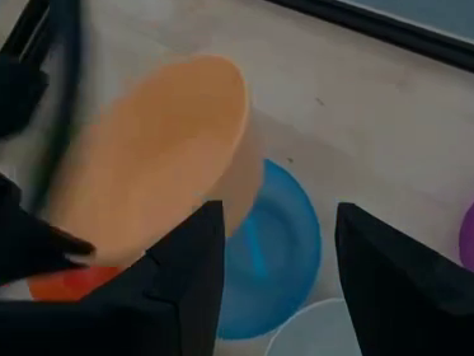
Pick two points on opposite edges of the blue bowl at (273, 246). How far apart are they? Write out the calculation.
Real size ≈ 16.1 cm
Opposite edges: (266, 332), (280, 167)
Apparent size = √((280 - 266)² + (332 - 167)²) = 166 px
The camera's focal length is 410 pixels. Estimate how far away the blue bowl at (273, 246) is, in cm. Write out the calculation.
Depth = focal length × real size / apparent size = 410 × 16.1 / 166 = 39.8 cm
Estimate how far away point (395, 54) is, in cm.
44.3
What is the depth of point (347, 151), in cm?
43.8
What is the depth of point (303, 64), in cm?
47.9
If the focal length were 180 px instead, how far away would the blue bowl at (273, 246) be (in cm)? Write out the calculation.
Depth = focal length × real size / apparent size = 180 × 16.1 / 166 = 17.5 cm
